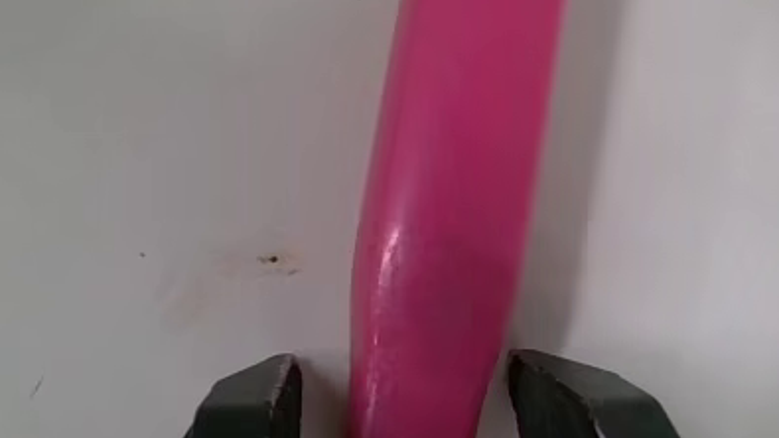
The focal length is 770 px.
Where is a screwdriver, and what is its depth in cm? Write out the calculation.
Pixel: (464, 178)
Opposite edges: (353, 302), (504, 328)
Apparent span = √((504 − 353)² + (328 − 302)²) = 153 px
Physical span ≈ 1.9 cm
Distance = focal length × physical span ÷ apparent span = 770 × 1.9 ÷ 153 = 9.6 cm
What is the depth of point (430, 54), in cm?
8.8
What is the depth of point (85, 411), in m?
0.099
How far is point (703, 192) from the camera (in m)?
0.099
